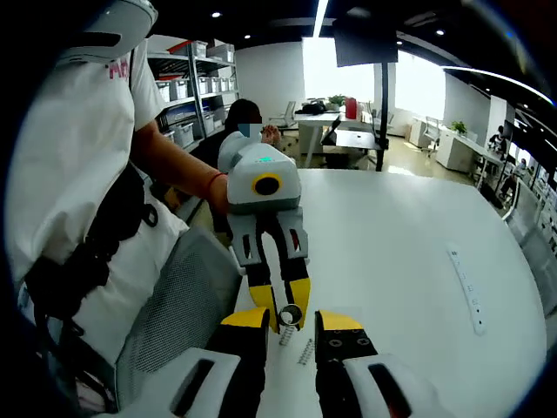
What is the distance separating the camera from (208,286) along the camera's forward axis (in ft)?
1.091

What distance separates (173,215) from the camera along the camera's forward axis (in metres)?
0.319

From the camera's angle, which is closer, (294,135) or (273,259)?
(273,259)

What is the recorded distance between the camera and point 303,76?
3.007 m

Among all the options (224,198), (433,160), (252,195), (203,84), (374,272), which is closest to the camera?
(252,195)

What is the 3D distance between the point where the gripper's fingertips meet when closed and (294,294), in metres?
0.037

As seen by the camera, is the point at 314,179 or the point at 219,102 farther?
the point at 219,102

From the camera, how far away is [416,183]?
66.5cm

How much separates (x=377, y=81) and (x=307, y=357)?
4588 millimetres

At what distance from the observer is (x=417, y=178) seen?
70.1 cm

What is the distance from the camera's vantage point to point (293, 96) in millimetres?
3359

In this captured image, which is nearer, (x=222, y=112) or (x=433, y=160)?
(x=222, y=112)

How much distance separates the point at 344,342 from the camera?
7.2 cm

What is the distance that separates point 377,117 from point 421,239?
236.1cm

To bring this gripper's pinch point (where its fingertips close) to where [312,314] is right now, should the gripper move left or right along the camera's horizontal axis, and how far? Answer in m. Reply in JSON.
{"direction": "right", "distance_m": 0.046}

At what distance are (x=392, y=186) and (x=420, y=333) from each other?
562 millimetres

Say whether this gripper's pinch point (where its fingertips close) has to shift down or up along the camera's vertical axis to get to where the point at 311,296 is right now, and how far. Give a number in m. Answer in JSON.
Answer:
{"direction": "down", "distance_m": 0.088}

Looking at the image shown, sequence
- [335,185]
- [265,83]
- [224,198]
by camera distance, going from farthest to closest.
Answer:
[265,83], [335,185], [224,198]

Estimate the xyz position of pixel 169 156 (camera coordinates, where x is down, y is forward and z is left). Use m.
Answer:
(-0.112, 0.251, 0.197)

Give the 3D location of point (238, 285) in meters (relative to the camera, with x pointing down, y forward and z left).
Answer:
(0.146, 0.406, 0.111)

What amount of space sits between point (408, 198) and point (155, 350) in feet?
2.729

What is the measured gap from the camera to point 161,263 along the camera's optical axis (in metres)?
0.232

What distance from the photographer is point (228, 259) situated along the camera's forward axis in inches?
15.55

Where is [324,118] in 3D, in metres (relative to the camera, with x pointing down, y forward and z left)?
(-1.223, 1.897, -0.447)

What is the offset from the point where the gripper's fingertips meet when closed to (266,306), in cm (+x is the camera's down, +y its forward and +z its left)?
(1.2, 2.6, 2.1)

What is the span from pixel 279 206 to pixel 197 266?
0.763 ft

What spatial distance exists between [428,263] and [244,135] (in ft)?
1.642
